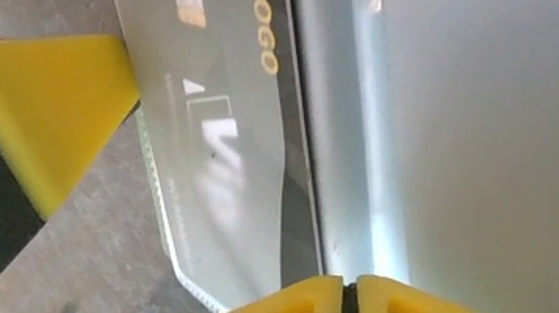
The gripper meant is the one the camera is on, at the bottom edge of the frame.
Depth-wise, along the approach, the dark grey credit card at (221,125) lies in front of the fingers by 3.0 cm.
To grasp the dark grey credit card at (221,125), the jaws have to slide left.
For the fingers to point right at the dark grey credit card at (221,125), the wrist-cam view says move up.
